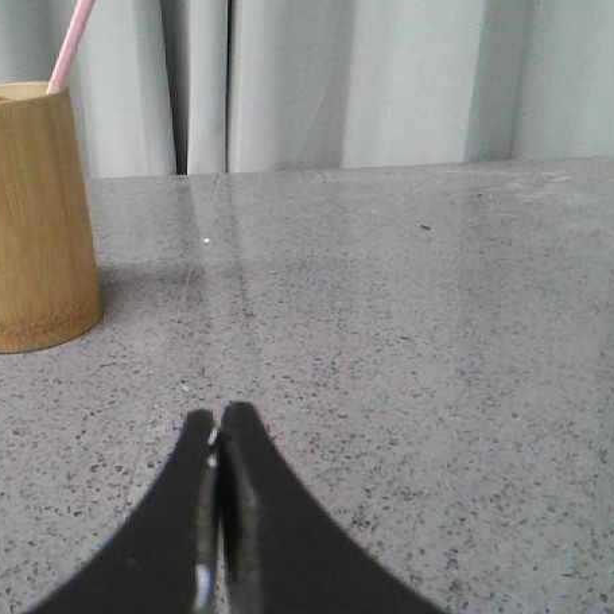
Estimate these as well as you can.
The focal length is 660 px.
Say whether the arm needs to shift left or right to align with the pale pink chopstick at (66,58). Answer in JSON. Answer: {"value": "left"}
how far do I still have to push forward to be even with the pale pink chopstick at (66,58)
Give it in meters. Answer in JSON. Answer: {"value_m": 0.25}
